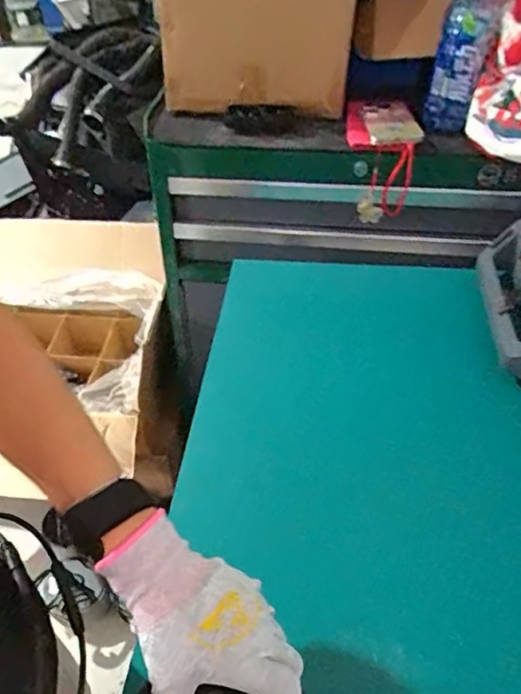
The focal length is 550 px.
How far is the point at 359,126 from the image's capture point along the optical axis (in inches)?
35.76

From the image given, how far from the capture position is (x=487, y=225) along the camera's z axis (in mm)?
894

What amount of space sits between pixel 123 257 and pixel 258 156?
662 mm

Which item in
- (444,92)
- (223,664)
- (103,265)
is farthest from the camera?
(103,265)

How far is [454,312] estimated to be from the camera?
772 mm

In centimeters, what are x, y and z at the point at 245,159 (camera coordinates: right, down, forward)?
(-2.7, -27.3, 90.6)

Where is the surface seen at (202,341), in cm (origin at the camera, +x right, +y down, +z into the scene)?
(-12.0, -0.2, 113.0)

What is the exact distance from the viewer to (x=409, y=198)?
2.981 ft

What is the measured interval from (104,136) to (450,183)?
40.22 inches

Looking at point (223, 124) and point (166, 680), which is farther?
point (223, 124)

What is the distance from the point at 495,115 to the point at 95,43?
3.896ft

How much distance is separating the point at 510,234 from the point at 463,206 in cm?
9.5

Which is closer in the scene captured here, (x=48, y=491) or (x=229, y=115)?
(x=48, y=491)

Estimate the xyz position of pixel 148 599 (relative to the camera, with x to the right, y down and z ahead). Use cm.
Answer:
(-6.8, 15.3, 30.9)

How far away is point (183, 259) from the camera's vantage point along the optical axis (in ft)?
3.36

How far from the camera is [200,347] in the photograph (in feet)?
3.75

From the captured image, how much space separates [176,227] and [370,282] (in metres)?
0.34

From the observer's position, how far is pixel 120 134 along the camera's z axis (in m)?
1.56

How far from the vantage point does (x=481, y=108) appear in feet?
2.85

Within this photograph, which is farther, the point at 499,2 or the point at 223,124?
the point at 223,124

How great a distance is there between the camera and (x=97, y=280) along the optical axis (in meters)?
1.45

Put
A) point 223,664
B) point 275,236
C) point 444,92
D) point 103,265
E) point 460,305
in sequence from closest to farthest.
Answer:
point 223,664
point 460,305
point 444,92
point 275,236
point 103,265

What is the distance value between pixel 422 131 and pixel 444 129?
0.05 m
